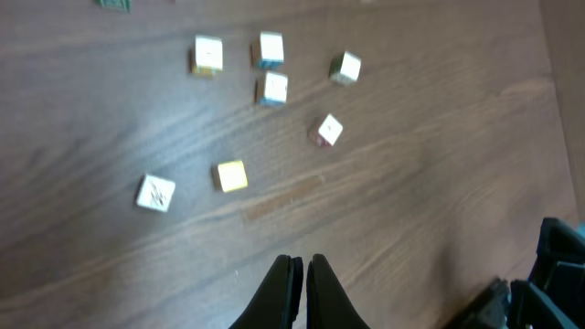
- Are the camera and the surface at (292, 238) separated by more than 20cm? Yes or no?
- Yes.
- Are the camera and the surface at (290, 78) separated by more than 100cm? Yes or no?
- No.
- Are the camera and the surface at (149, 150) separated by more than 20cm? Yes or no?
- Yes.
- Are the camera and the surface at (184, 216) separated by more than 16cm? Yes or no?
- Yes.
- Are the camera and the surface at (495, 271) separated by more than 30cm? Yes or no?
- Yes.
- Are the camera and the surface at (358, 268) separated by more than 20cm? Yes or no?
- Yes.
